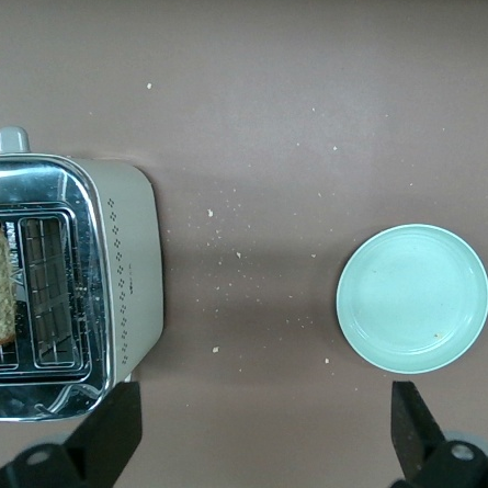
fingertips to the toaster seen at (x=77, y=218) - 18.1 centimeters left, 5.3 centimeters up, 21.2 centimeters forward.
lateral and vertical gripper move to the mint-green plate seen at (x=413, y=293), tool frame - 16.9 centimeters right, 5.7 centimeters down.
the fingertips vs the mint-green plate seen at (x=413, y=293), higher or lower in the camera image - Lower.
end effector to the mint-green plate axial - 39.6 centimeters.
